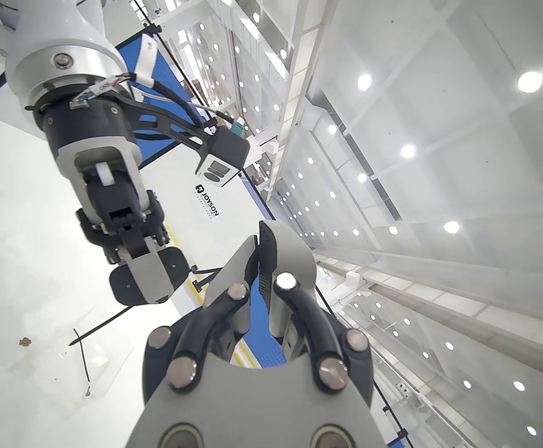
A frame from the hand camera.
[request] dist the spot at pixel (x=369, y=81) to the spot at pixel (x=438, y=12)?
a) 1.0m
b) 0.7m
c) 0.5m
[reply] a) 1.0m
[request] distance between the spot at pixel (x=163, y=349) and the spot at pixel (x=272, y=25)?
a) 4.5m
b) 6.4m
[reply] a) 4.5m
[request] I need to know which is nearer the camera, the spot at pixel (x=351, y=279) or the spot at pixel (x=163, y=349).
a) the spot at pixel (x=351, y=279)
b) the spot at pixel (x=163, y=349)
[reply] b) the spot at pixel (x=163, y=349)
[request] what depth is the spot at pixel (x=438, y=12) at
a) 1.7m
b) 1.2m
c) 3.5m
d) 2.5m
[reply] a) 1.7m
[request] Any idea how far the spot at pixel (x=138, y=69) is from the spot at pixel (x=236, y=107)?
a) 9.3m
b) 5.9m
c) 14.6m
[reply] b) 5.9m
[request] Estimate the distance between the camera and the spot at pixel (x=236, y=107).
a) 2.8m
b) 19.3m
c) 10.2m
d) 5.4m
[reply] d) 5.4m
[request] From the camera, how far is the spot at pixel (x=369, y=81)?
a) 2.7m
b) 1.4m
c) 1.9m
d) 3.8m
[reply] a) 2.7m
